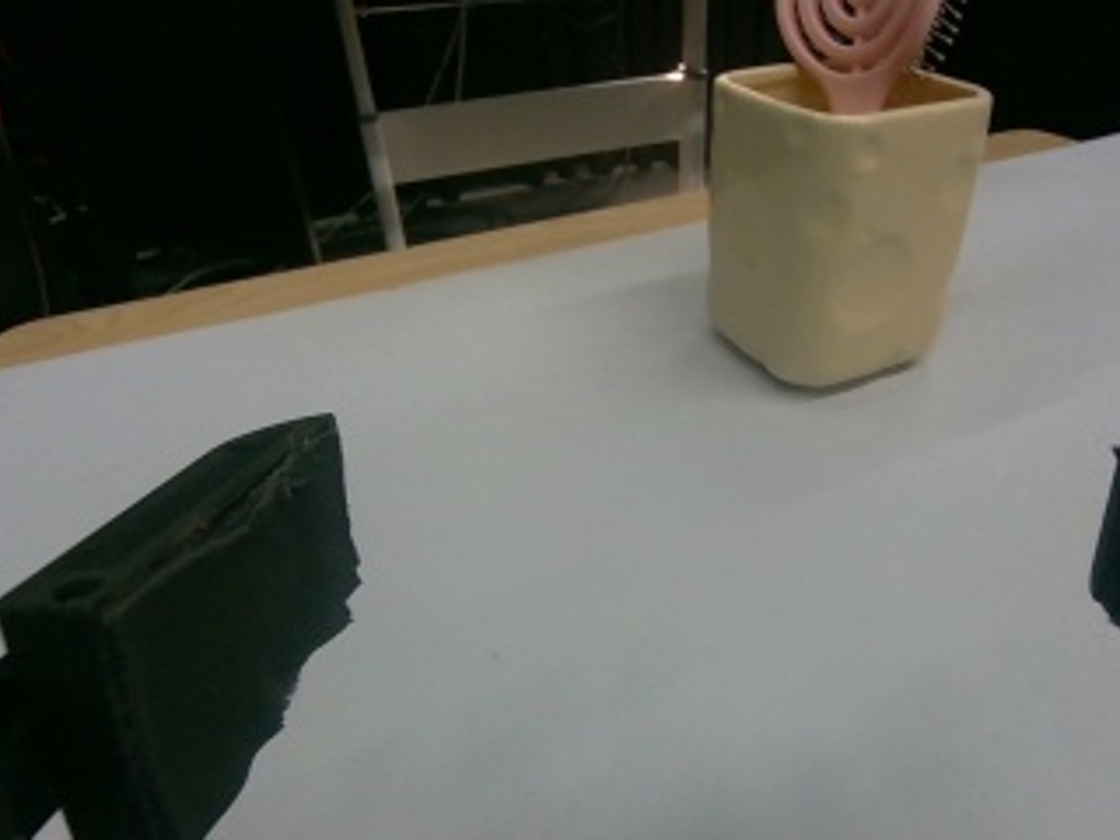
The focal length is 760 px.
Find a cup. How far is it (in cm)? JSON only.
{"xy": [845, 218], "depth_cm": 26.5}
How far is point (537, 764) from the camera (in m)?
0.187
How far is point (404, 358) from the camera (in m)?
0.341
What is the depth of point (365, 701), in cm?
20.1
